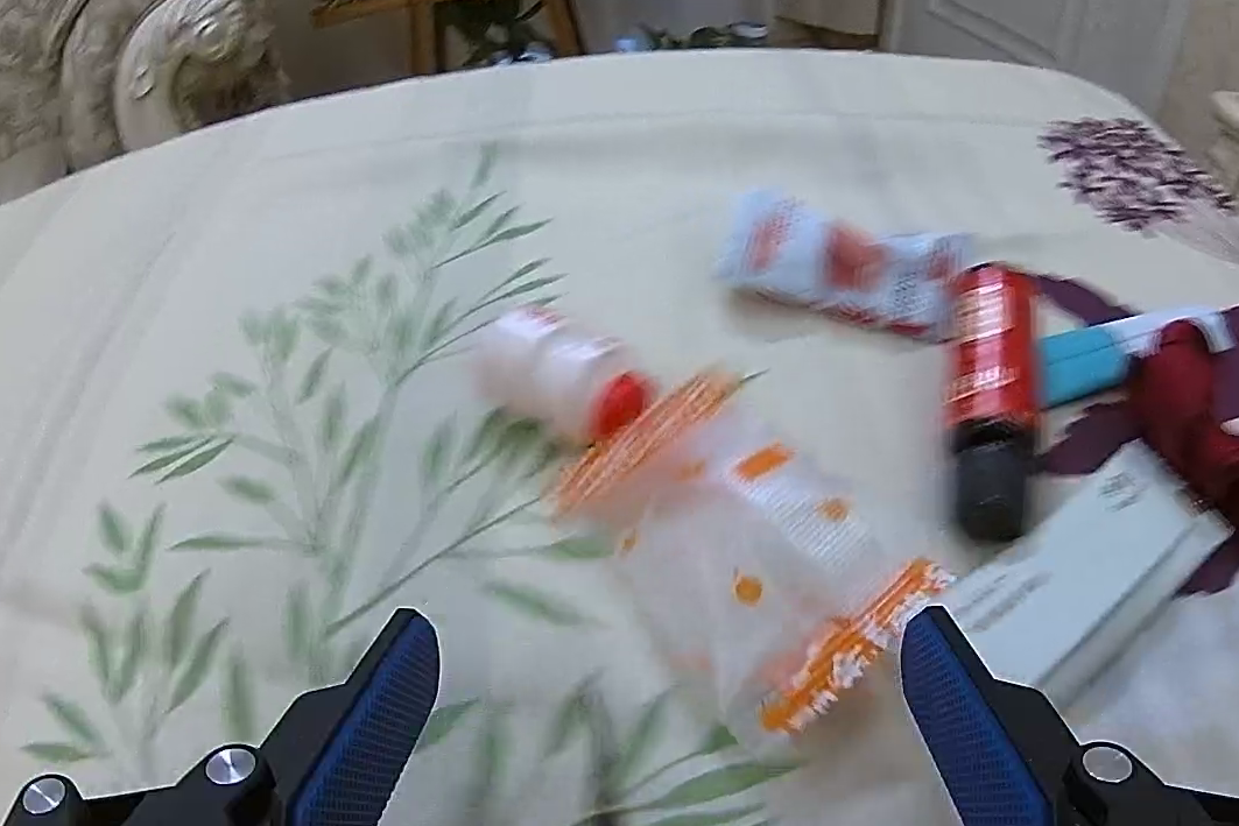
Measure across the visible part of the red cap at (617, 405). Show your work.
Actual span ≈ 1.7 cm
Edge pixels: (591, 432), (644, 379)
Span in the image = √((644 − 591)² + (432 − 379)²) = 75 px
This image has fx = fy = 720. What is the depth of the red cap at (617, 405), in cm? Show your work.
Distance from the camera = focal length × actual span ÷ span in the image = 720 × 1.7 ÷ 75 = 16.3 cm
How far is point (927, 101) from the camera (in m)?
0.287
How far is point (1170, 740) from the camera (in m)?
0.115
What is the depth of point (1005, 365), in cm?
15.4
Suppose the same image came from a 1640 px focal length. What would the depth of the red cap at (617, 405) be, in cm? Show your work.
Distance from the camera = focal length × actual span ÷ span in the image = 1640 × 1.7 ÷ 75 = 37.2 cm
